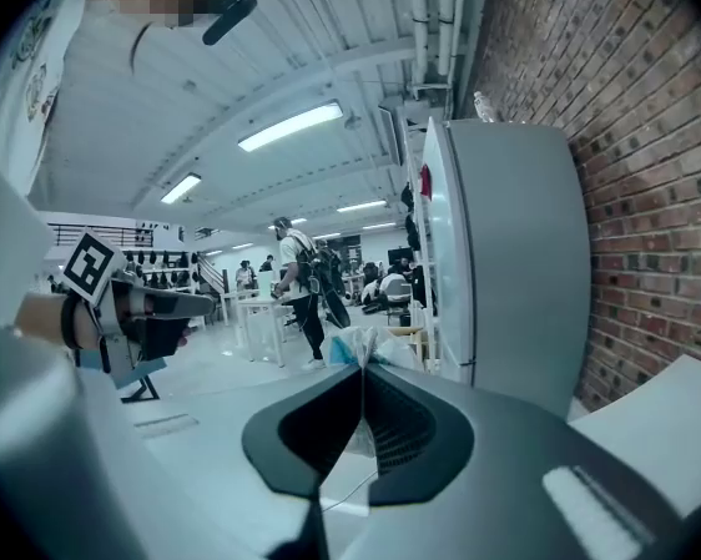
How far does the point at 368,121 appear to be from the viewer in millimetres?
1969

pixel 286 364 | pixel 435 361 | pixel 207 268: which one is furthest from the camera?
pixel 207 268

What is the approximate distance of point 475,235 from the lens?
489 mm

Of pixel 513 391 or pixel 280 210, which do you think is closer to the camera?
pixel 513 391

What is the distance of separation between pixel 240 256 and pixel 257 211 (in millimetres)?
1062

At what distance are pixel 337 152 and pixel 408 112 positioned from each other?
148.5cm

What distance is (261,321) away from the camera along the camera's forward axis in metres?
2.175

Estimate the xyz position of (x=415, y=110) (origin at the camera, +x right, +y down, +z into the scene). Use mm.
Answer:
(621, -1687, 1398)

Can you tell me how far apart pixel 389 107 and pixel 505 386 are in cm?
236.7

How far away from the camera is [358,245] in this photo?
14.205ft

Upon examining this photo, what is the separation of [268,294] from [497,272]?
2.186 m

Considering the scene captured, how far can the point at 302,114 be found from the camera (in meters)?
1.368

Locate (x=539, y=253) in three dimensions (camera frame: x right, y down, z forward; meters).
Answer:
(0.592, -0.078, 0.426)

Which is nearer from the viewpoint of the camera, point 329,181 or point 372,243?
point 329,181

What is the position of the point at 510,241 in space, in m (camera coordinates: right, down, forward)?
(0.490, -0.116, 0.455)

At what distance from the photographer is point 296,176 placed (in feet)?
10.634

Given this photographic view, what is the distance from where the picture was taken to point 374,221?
422.6 cm

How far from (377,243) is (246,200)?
309.1 centimetres

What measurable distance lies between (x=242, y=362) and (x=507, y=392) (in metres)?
2.636

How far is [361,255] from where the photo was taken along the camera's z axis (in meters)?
4.391

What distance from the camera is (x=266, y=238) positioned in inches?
151.64

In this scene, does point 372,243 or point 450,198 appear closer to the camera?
point 450,198

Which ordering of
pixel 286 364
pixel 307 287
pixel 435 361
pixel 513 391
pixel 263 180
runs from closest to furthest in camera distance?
pixel 513 391, pixel 435 361, pixel 307 287, pixel 286 364, pixel 263 180
